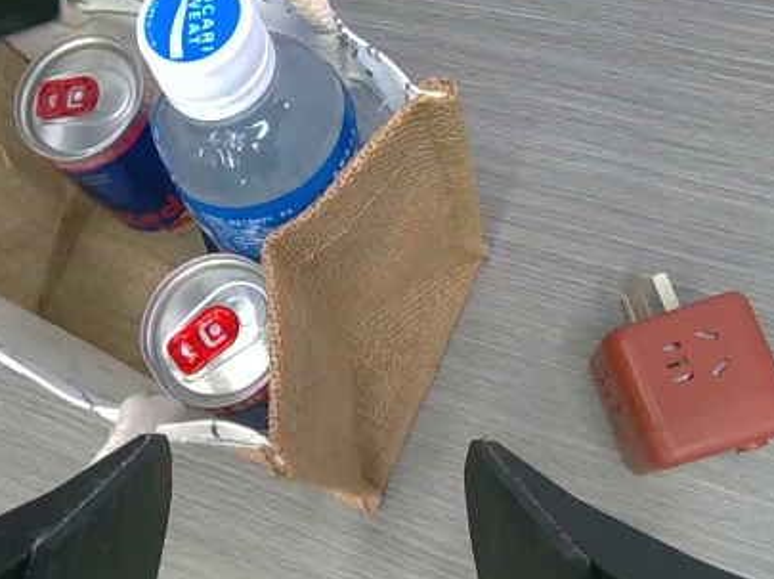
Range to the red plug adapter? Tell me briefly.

About 279mm from the camera.

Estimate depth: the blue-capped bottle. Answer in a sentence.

It's 195mm away.

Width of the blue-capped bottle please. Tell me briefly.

Around 65mm, I'd say.

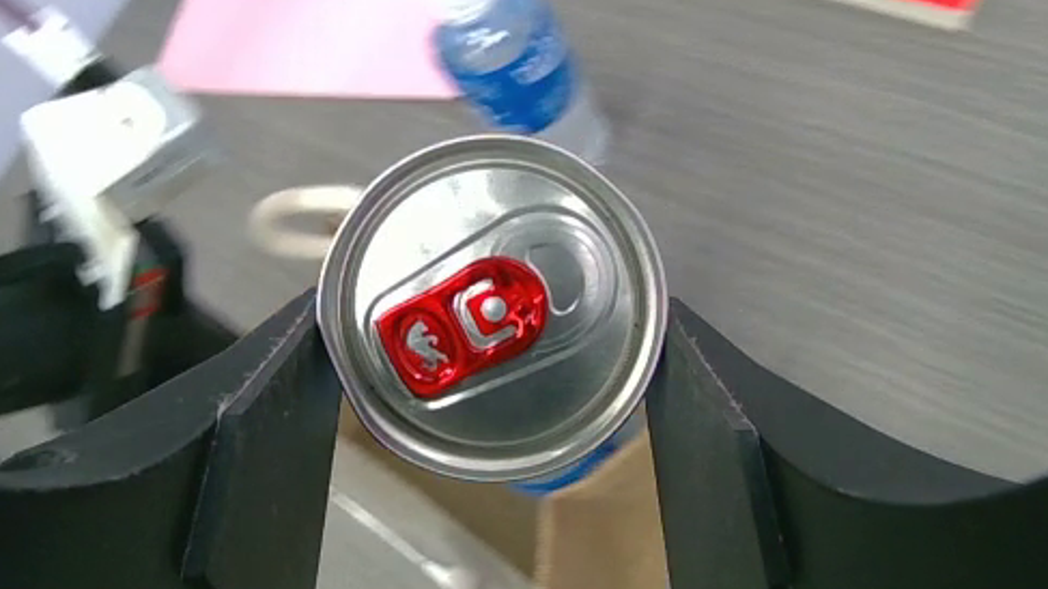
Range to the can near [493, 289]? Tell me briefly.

About 121mm from the camera.

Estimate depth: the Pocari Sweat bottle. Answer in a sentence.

It's 411mm away.

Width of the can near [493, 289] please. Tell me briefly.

Around 50mm, I'd say.

